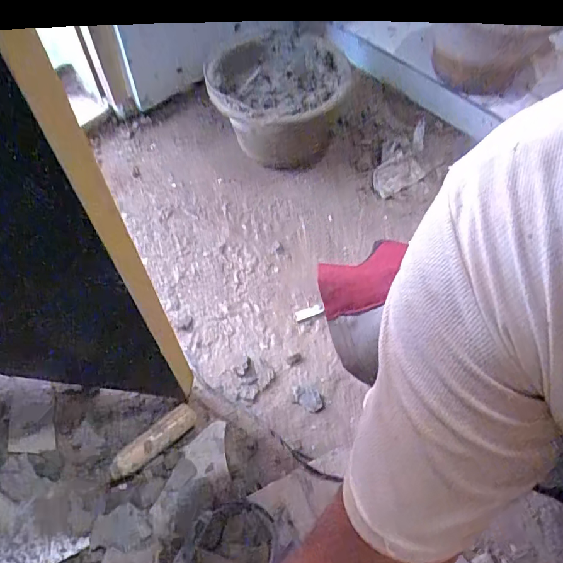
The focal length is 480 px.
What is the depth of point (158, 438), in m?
0.637
